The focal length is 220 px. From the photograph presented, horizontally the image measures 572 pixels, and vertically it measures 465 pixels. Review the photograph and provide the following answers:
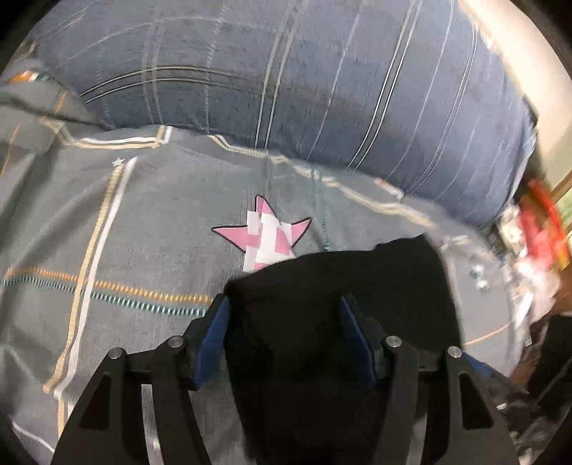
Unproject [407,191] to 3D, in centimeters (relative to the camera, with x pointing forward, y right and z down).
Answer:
(37.6, 24.2, -9.5)

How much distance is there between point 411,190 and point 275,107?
0.30 meters

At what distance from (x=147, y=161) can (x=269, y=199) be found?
0.427ft

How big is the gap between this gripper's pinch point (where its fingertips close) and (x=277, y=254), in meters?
0.06

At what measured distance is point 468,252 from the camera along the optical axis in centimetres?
33.0

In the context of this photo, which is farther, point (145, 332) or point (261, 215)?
point (261, 215)

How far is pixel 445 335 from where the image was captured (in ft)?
0.50

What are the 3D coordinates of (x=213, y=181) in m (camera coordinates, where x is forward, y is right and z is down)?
(0.200, -0.068, -0.056)

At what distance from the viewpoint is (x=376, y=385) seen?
62 millimetres

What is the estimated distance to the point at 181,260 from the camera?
152 millimetres

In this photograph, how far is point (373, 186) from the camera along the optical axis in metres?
0.32

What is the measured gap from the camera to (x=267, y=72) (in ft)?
0.67

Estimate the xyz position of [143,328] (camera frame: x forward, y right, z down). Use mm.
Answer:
(118, -95, 60)

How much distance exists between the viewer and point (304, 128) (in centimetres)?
27.0

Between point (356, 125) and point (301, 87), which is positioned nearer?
point (301, 87)

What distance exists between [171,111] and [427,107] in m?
0.38

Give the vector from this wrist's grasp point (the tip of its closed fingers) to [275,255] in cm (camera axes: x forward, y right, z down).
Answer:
(4.9, -0.7, -2.2)

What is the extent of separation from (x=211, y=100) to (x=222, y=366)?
0.904ft

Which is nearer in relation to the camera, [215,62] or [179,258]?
[179,258]

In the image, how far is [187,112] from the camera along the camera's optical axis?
226 mm

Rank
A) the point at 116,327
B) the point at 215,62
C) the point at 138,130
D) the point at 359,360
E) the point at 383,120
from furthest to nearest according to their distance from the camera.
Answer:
the point at 383,120 → the point at 138,130 → the point at 215,62 → the point at 116,327 → the point at 359,360

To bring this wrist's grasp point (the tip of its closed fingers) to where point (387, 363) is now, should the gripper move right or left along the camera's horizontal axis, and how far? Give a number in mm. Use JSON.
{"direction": "right", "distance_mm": 39}

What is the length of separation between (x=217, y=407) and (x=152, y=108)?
32.0 cm

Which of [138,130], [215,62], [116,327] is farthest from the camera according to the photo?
[138,130]

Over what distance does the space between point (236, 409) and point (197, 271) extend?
0.10m

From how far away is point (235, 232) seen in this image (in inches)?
7.08

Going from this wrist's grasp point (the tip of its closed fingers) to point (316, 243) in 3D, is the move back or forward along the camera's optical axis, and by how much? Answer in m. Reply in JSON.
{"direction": "forward", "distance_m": 0.073}
